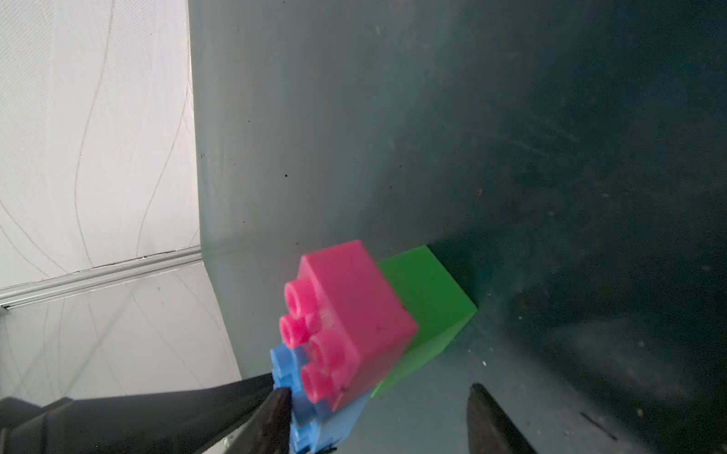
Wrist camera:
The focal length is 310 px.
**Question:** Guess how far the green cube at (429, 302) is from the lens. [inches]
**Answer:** 4.4

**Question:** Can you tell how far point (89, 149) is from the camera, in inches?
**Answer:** 20.8

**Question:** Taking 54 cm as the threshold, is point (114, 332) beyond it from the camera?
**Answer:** yes

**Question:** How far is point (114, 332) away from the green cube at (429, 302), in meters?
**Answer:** 0.841

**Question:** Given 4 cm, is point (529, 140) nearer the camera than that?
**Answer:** no

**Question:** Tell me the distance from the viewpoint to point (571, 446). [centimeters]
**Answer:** 9.2

